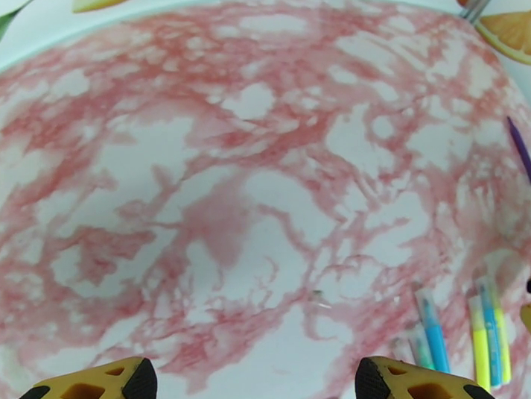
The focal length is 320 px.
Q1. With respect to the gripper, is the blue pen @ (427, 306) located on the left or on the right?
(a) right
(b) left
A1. a

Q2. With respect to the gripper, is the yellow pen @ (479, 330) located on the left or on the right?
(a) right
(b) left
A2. a

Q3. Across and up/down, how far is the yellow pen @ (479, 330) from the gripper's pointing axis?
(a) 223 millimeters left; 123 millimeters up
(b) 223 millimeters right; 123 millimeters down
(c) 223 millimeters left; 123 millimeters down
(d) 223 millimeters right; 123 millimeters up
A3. b

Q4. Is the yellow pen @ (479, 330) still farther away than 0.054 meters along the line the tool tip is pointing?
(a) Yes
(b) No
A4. a

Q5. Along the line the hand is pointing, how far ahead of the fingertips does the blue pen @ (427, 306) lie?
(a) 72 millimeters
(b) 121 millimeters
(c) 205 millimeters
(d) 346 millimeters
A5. b

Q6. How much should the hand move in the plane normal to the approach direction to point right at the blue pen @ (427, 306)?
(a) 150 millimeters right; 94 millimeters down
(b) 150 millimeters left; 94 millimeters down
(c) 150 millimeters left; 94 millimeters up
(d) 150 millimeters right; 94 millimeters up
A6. a

